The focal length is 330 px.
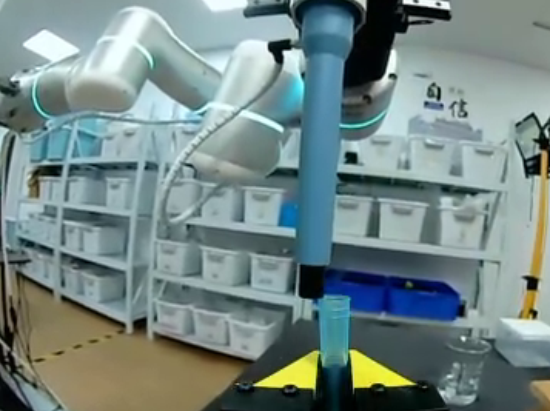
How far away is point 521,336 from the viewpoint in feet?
1.344

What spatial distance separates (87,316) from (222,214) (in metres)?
1.653

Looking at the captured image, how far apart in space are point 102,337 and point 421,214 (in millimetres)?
2387

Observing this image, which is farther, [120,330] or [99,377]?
[120,330]

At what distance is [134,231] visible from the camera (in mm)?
2342

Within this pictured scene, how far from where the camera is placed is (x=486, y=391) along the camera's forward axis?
0.333 meters

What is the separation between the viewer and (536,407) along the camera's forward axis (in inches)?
10.18

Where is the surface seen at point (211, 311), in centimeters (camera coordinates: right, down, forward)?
(-44.0, 69.3, 206.9)

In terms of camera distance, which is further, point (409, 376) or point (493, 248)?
point (493, 248)

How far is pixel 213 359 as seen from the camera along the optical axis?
2043 millimetres

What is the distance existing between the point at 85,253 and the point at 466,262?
124.30 inches

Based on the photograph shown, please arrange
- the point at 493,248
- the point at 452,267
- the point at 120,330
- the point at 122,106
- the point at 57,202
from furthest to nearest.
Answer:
the point at 57,202
the point at 120,330
the point at 452,267
the point at 493,248
the point at 122,106

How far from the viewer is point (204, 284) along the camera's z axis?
6.857 ft

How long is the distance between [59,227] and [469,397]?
3.426 m

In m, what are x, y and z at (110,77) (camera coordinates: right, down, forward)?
(-0.270, -0.205, 0.444)

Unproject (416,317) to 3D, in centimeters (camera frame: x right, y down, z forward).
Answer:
(77.7, 62.5, 160.8)

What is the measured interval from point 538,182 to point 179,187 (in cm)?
264.0

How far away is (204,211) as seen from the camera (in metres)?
2.206

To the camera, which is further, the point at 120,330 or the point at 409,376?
the point at 120,330

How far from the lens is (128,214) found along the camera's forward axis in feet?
7.741

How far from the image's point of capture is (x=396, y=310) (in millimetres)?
1643

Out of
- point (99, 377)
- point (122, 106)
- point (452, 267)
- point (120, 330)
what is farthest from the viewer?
point (120, 330)

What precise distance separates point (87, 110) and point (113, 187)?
2220mm
